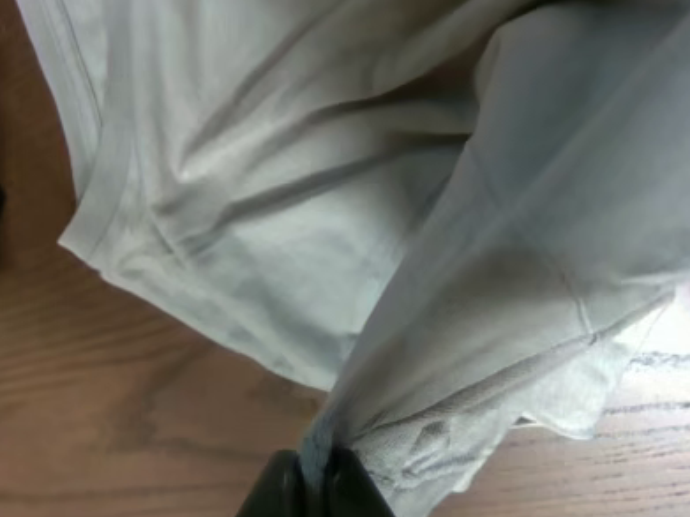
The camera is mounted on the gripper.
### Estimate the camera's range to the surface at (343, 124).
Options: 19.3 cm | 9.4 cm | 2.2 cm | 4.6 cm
19.3 cm

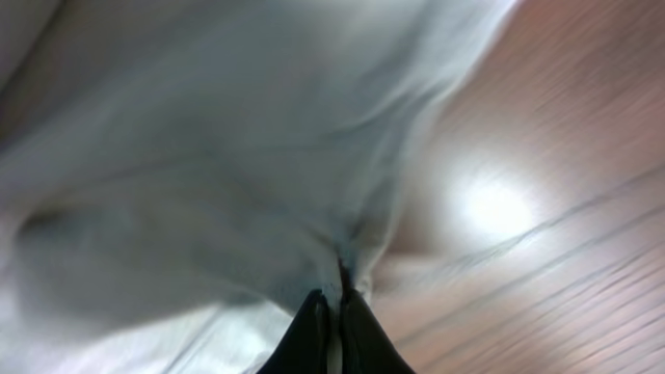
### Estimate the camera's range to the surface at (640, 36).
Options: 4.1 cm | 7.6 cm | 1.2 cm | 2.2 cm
7.6 cm

